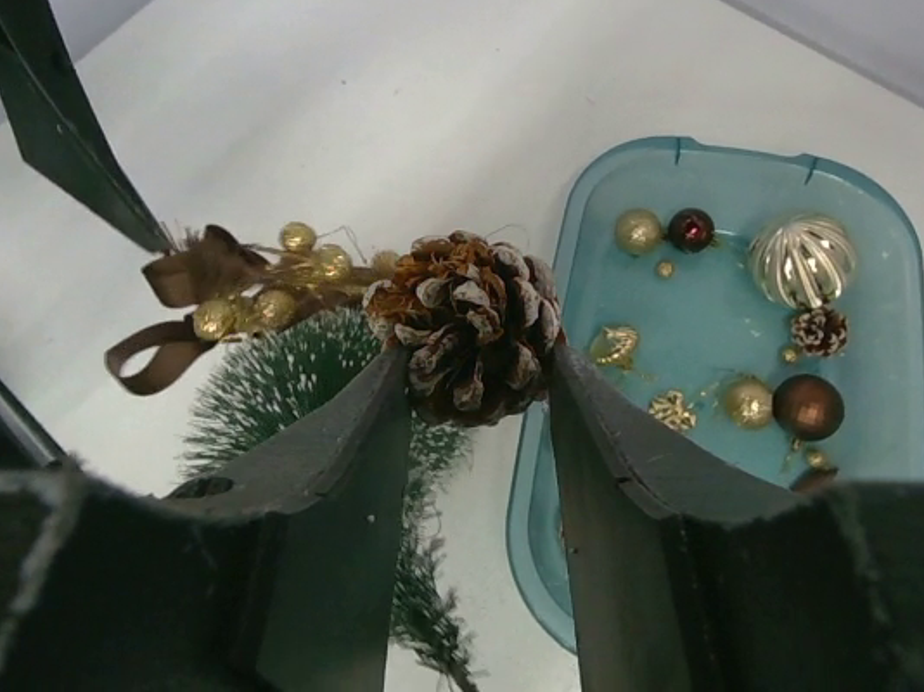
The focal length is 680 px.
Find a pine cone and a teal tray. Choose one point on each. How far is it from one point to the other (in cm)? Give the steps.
Pine cone: pixel (471, 303), depth ≈ 14.1 cm
Teal tray: pixel (706, 324), depth ≈ 54.2 cm
Offset in the image plane ≈ 18.3 cm
Depth offset = 54.2 - 14.1 = 40.1 cm
Straight-line distance = √(offset in the image plane² + depth offset²) = √(18.3² + 40.1²) = 44.1 cm
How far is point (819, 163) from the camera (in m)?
0.501
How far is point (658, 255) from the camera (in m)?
0.565
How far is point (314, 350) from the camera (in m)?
0.243
